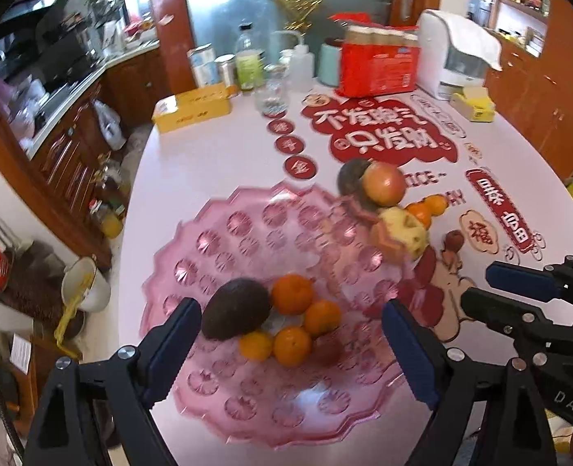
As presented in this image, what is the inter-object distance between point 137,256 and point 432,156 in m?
0.56

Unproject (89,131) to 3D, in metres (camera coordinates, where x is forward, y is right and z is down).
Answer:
(1.123, -1.245, -0.641)

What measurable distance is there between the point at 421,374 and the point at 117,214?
1610 mm

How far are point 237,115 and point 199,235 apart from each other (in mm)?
371

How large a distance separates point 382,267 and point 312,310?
88mm

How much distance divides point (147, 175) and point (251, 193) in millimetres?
272

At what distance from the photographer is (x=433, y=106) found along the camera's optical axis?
573 millimetres

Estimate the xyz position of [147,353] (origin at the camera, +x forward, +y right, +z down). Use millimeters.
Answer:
(71, -49, 42)

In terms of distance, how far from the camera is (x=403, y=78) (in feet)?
1.84

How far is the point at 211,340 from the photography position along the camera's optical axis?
0.787 feet

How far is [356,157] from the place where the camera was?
16.86 inches

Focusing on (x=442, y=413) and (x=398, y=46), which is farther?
(x=398, y=46)

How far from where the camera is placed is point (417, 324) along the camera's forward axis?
0.09 meters

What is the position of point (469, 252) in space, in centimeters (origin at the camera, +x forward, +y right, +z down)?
(31.1, 28.2, 3.0)

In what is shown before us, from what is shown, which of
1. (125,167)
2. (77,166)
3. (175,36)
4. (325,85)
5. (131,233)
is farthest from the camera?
(125,167)

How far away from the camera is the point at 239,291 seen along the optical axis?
0.24m

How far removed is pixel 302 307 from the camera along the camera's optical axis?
0.25 metres

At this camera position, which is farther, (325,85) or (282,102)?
(325,85)

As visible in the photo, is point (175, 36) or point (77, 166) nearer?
point (175, 36)

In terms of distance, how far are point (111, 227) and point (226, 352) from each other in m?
1.35

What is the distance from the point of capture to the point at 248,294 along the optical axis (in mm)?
242

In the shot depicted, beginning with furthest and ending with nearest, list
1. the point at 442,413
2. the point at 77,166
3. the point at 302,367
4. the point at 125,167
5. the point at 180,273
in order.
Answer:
the point at 125,167
the point at 77,166
the point at 180,273
the point at 302,367
the point at 442,413

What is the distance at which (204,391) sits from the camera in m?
0.19
